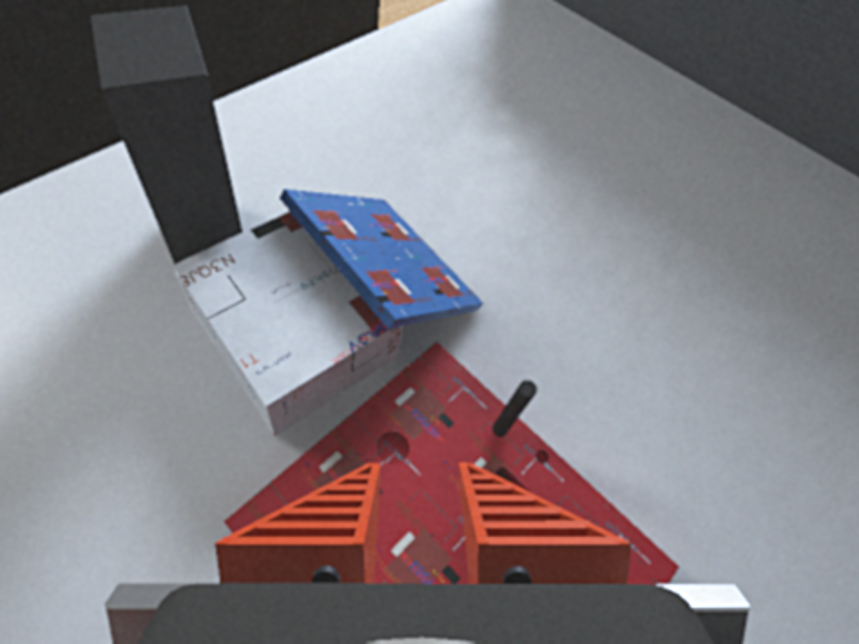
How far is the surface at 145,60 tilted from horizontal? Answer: About 0 deg.
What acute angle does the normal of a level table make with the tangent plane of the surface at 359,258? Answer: About 56 deg.
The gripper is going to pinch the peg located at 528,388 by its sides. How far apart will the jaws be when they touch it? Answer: About 1.1 centimetres.
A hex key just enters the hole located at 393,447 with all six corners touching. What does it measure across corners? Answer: About 2.1 centimetres.
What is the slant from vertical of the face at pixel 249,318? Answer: About 90 deg.
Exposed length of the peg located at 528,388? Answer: About 6.6 centimetres.
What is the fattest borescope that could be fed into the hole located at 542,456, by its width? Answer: About 0.9 centimetres.
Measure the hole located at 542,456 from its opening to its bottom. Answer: About 0.5 centimetres.
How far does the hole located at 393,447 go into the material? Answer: About 0.6 centimetres.
